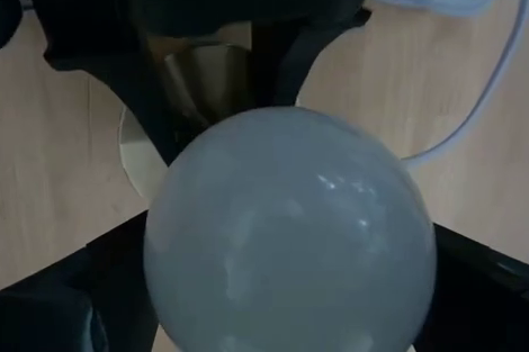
1. Measure the gap from the fingertips to the lightbulb at (292, 227). (Unit: millimetres)
About 45 mm from the lightbulb at (292, 227).
